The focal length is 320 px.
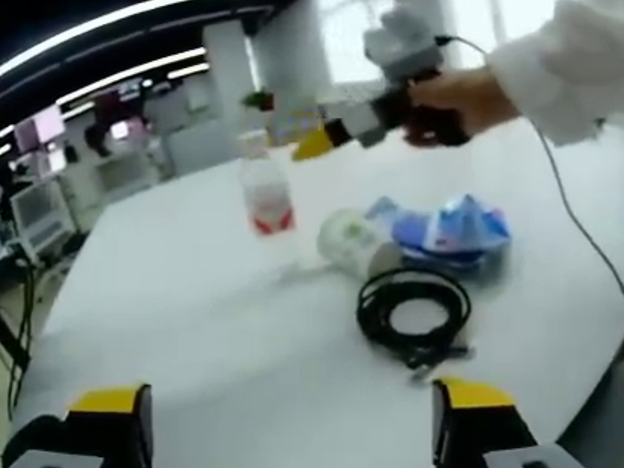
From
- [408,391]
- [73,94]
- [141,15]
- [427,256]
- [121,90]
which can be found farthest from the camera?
[73,94]

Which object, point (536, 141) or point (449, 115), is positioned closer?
point (449, 115)

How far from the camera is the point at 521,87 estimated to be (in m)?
0.212

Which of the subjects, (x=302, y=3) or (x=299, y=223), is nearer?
(x=299, y=223)

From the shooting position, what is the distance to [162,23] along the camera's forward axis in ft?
13.002

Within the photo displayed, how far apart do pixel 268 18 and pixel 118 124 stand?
12.811ft

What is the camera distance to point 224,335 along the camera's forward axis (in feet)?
1.030

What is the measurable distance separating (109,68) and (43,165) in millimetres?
2856

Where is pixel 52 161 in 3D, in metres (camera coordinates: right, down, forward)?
(-2.815, -0.851, 2.615)

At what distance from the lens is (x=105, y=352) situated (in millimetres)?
305

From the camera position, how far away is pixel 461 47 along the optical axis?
2323 mm

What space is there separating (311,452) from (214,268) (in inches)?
12.29

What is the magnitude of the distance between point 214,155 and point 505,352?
4.713 ft

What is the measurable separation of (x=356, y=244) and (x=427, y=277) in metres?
0.092

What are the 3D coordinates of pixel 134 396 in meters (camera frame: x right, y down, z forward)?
(-0.056, 0.051, 0.081)

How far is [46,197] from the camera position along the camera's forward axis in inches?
81.17

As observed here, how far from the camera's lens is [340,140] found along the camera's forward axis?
31.2 centimetres

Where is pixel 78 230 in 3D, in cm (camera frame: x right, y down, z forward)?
(-267.1, -6.7, 298.7)

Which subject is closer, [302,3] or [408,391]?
[408,391]

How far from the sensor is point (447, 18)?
2.316 m

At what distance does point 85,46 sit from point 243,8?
8.764ft

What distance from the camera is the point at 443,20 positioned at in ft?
7.781

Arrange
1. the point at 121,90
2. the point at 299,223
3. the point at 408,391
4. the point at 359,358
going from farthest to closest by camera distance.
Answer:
1. the point at 121,90
2. the point at 299,223
3. the point at 359,358
4. the point at 408,391
